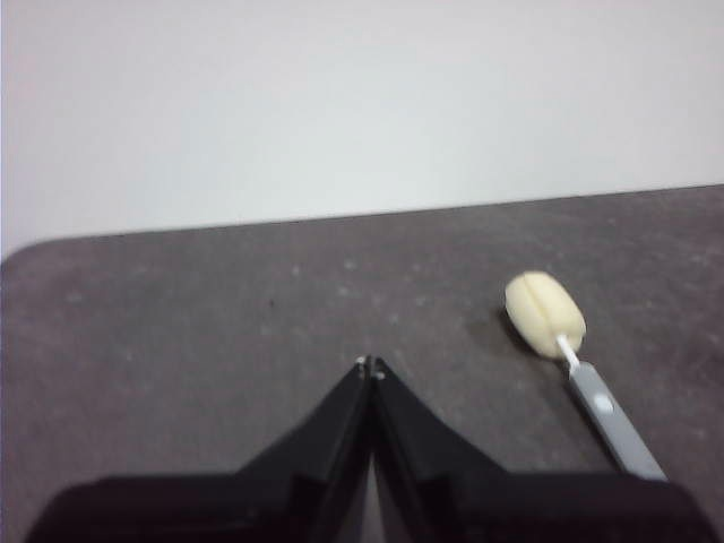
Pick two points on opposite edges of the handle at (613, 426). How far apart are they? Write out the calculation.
Physical size: about 1.9 cm
Opposite edges: (602, 434), (627, 418)
Size in pixels = sqrt((627 - 602)^2 + (434 - 418)^2) = 30 px
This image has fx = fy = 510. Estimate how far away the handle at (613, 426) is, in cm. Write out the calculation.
Distance = focal length * physical size / size in pixels = 510 * 1.9 / 30 = 32.3 cm
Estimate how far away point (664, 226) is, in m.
0.716
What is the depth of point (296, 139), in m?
0.731
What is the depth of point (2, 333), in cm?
49.3
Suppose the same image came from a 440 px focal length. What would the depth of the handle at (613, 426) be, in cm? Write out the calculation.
Distance = focal length * physical size / size in pixels = 440 * 1.9 / 30 = 27.9 cm
